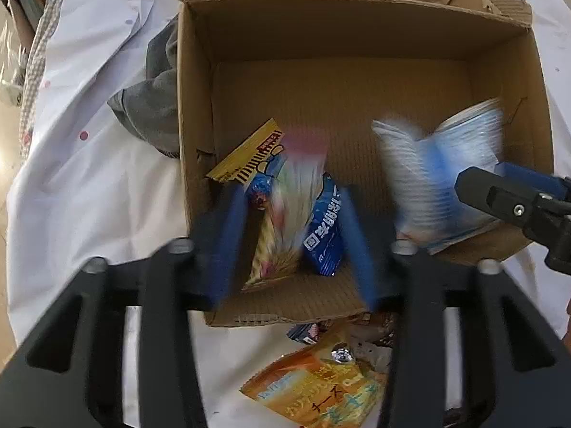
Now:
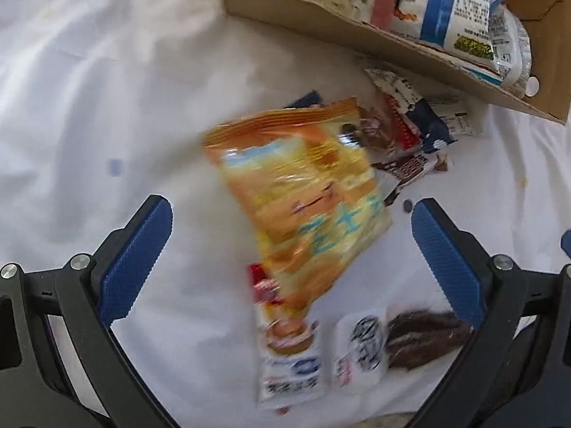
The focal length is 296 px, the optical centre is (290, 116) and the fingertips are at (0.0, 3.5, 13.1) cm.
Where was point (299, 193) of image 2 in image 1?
[314, 398]
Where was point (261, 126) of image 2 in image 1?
[276, 368]
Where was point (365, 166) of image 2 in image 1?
[355, 373]
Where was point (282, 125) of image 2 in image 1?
[289, 363]
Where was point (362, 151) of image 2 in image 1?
[350, 365]
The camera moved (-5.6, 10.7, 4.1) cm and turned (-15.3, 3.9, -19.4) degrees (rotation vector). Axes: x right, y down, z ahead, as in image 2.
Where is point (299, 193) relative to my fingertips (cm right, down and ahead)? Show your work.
Match in image 1: (314, 398)
Lens distortion: too large to triangulate
Depth by eye ≈ 13.2 cm
Right of the camera ≈ 0.4 cm
Down from the camera ≈ 3.6 cm
From the fingertips = (right, down, depth) − fingertips = (0.4, 3.6, 13.2) − (0.0, 3.5, 13.1) = (0.4, 0.1, 0.1) cm
Would closing now pinch that exact spot? yes
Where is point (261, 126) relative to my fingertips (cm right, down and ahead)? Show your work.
Match in image 1: (276, 368)
Lens distortion: too large to triangulate
Depth by eye ≈ 13.7 cm
Right of the camera = (x − centre x) × depth ÷ focal length = (261 − 290) × 13.7 ÷ 296 = -1.3 cm
Down from the camera = (y − centre y) × depth ÷ focal length = (126 − 116) × 13.7 ÷ 296 = 0.5 cm
From the fingertips = (right, down, depth) − fingertips = (-1.3, 0.5, 13.7) − (0.0, 3.5, 13.1) = (-1.3, -3.0, 0.6) cm
Would closing now pinch that exact spot? no
